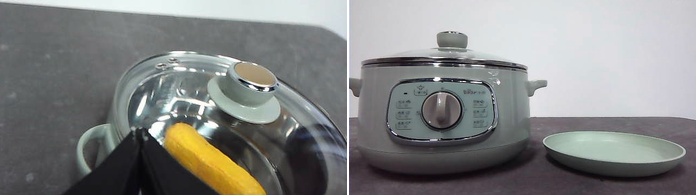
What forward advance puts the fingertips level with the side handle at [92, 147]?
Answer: 0.248m
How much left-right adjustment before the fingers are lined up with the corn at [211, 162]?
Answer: right 0.077m
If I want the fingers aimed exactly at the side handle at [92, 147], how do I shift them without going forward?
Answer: left 0.064m, down 0.168m
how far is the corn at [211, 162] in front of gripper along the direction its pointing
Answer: 0.162m
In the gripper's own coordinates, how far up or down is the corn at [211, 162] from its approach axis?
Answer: down 0.130m
